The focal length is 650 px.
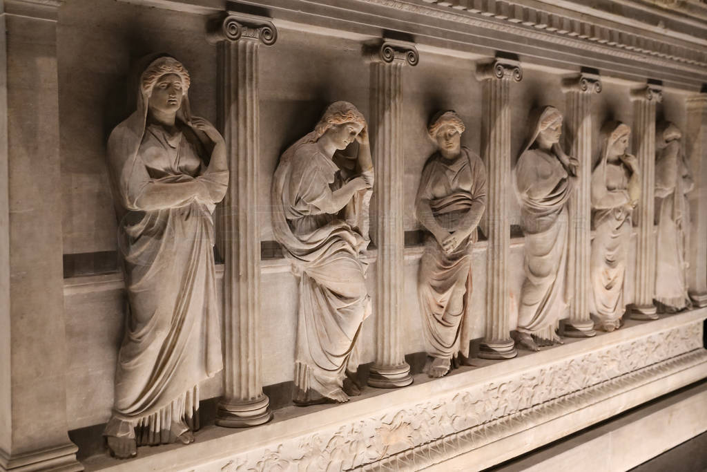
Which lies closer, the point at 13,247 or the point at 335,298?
the point at 13,247

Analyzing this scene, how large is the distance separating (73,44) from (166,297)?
5.27 feet

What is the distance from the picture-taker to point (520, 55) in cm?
617

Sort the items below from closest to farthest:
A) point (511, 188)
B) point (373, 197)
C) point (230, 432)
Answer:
point (230, 432), point (373, 197), point (511, 188)

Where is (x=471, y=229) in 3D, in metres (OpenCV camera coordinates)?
(1.03, -0.05, 5.64)

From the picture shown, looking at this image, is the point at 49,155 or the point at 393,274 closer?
the point at 49,155

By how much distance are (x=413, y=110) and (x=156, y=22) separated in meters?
2.31

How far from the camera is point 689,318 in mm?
8500

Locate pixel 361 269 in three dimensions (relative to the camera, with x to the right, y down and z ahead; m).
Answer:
(0.06, 0.26, 4.99)

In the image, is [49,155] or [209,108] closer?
[49,155]

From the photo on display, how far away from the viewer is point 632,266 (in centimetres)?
787

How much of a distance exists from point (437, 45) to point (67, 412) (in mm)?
3932

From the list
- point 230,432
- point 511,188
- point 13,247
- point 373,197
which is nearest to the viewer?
point 13,247

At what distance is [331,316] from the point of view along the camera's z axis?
4.82m

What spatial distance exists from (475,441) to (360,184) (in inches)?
101

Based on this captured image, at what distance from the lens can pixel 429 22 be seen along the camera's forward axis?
5.39 meters

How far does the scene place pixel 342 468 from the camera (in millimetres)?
4938

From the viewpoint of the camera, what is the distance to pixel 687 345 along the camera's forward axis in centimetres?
861

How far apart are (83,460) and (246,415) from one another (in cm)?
104

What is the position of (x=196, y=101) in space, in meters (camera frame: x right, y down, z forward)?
(-1.06, -0.91, 4.35)

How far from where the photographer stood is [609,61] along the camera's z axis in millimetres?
7109

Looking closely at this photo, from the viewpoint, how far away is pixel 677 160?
322 inches

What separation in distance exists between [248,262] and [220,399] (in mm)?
980
